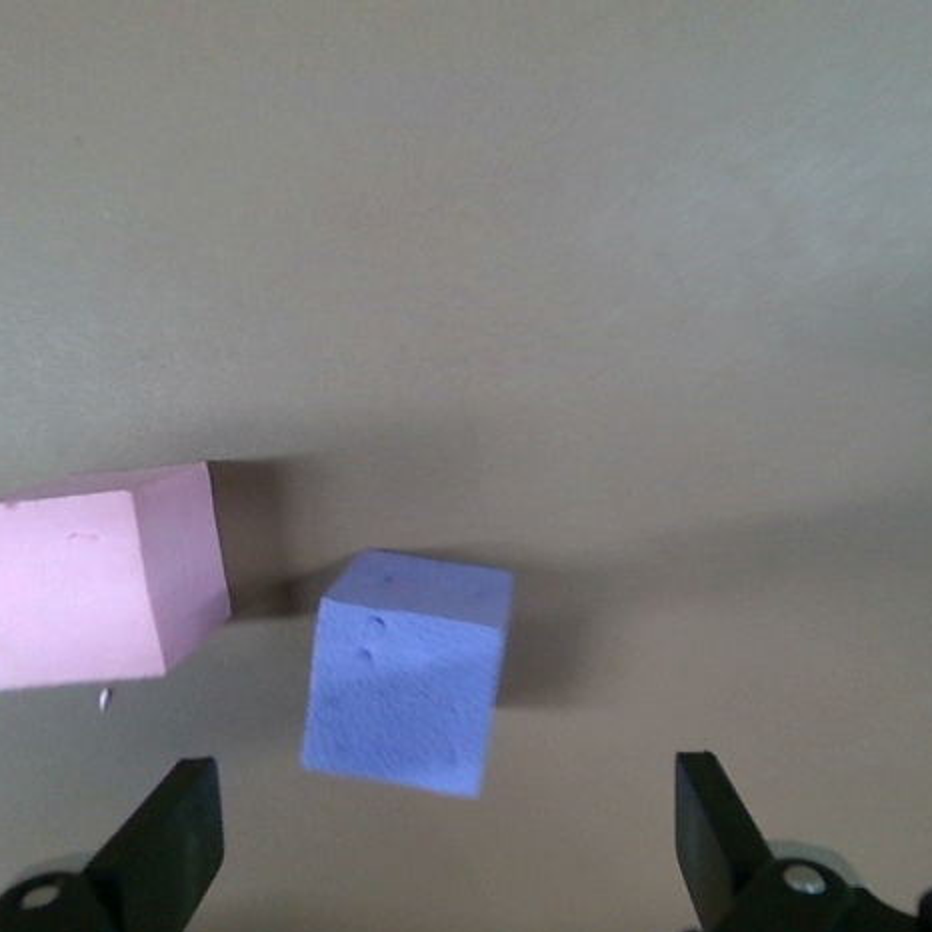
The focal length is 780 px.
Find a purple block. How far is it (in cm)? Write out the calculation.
Position in the image: (407, 675)
Edges: (313, 655), (499, 686)
Apparent size = sqrt((499 - 313)^2 + (686 - 655)^2) = 189 px
Physical size ≈ 5.6 cm
Depth = focal length * physical size / apparent size = 780 * 5.6 / 189 = 23.1 cm
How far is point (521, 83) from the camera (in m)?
0.26
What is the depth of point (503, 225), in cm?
27.2
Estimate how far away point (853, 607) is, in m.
0.29
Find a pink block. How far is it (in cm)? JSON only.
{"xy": [93, 573], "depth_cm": 24.3}
